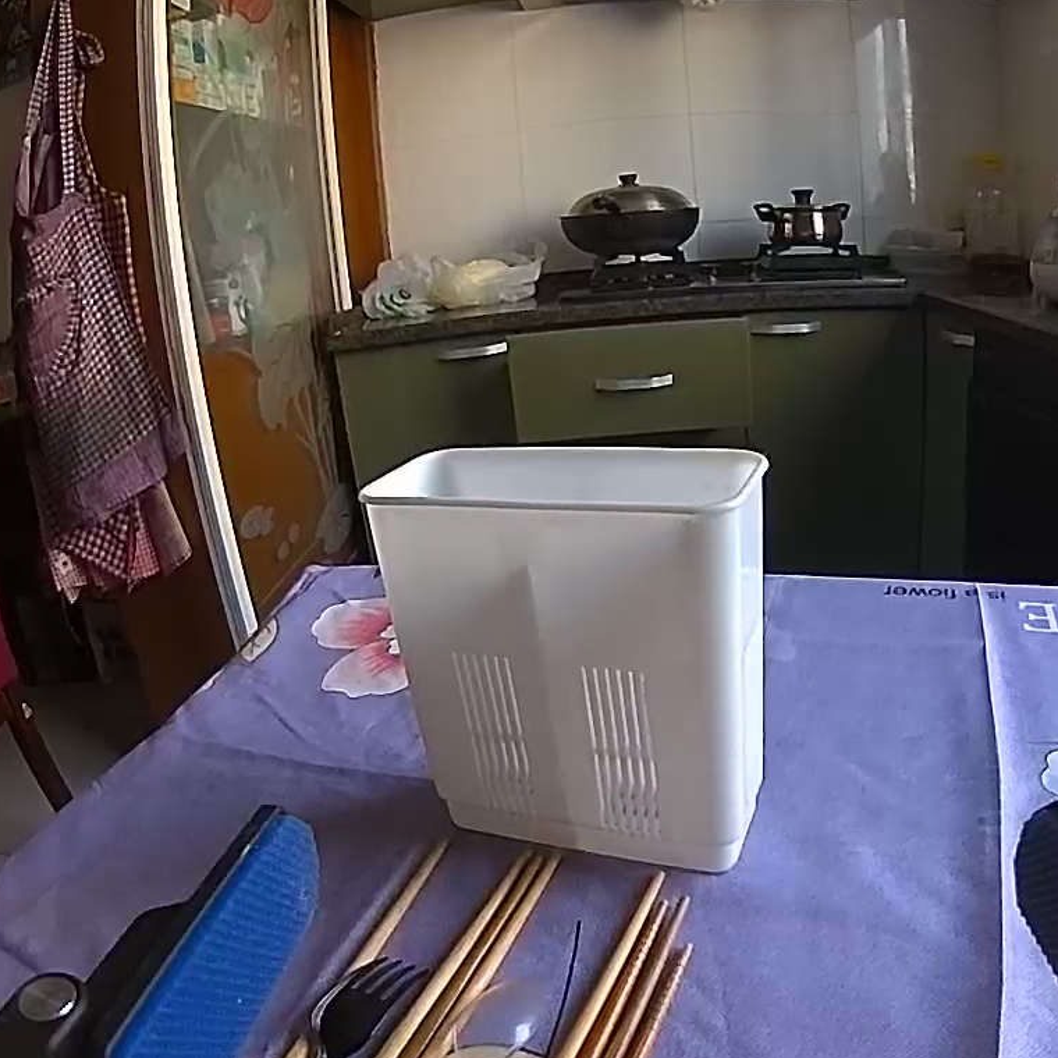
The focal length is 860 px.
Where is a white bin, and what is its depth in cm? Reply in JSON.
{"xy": [572, 596], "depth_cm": 28.6}
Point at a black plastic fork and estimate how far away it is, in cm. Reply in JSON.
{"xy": [364, 998], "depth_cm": 27.1}
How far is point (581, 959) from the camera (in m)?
0.293
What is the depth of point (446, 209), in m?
2.068
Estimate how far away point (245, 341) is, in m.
1.354
